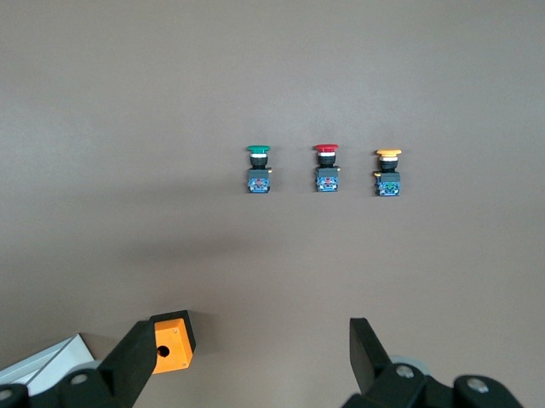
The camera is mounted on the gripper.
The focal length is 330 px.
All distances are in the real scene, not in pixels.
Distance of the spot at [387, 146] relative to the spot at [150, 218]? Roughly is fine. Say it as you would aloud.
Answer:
Forty-three centimetres
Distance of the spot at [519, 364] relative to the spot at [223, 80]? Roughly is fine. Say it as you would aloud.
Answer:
Seventy-six centimetres
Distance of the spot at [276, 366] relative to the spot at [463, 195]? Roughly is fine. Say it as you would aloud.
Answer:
Forty-seven centimetres
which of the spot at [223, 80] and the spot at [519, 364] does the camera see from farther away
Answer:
The spot at [519, 364]
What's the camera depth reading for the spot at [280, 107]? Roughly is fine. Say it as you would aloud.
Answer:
Fifty-four centimetres
